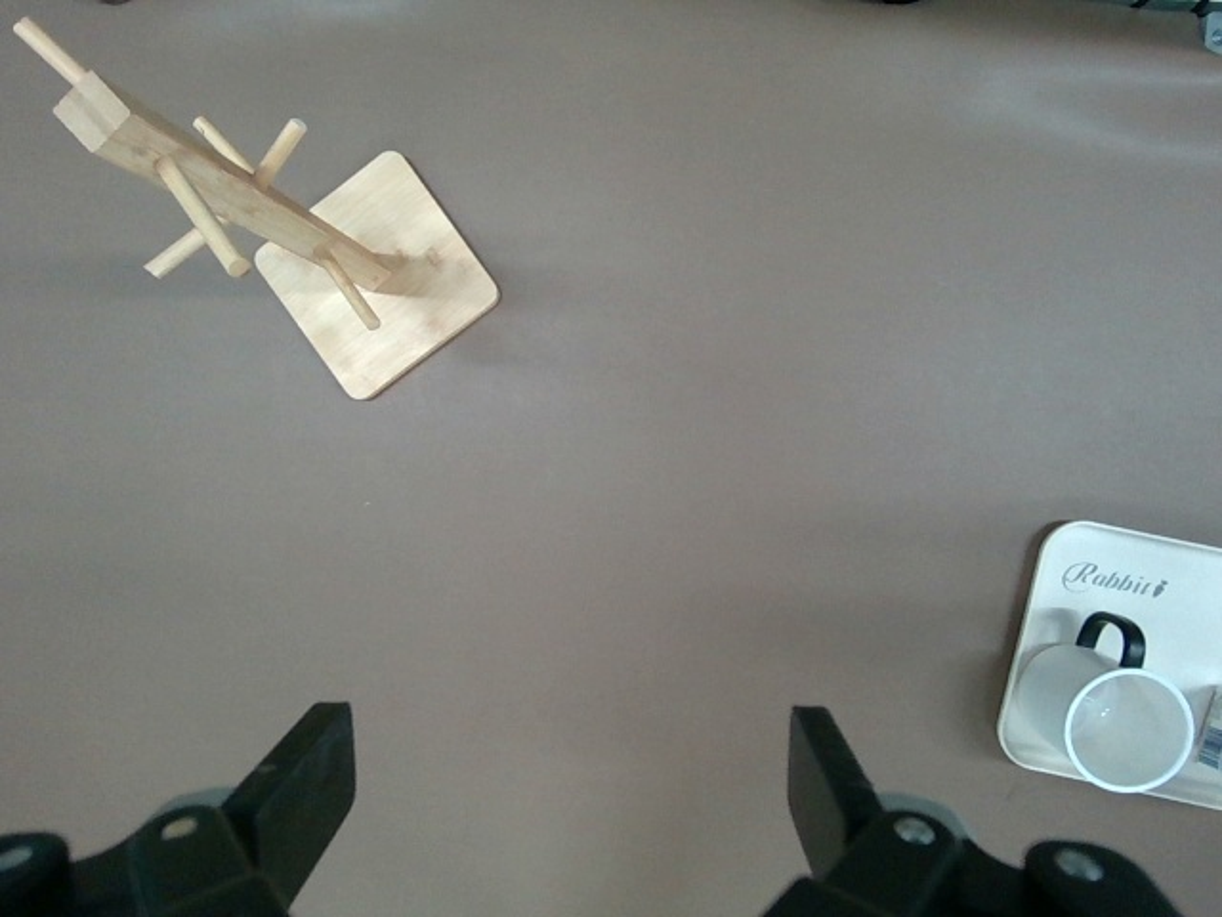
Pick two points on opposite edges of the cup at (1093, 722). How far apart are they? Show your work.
Physical size ≈ 9.2 cm
Opposite edges: (1058, 747), (1160, 676)
Size in pixels = √((1160 - 1058)² + (747 - 676)²) = 124 px
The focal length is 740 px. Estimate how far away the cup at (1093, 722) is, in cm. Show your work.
Depth = focal length × physical size / size in pixels = 740 × 9.2 / 124 = 54.9 cm
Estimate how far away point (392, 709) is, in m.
0.668
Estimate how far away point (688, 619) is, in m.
0.653
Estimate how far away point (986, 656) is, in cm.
64.4
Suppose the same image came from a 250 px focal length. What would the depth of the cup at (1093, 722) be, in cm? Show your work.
Depth = focal length × physical size / size in pixels = 250 × 9.2 / 124 = 18.5 cm
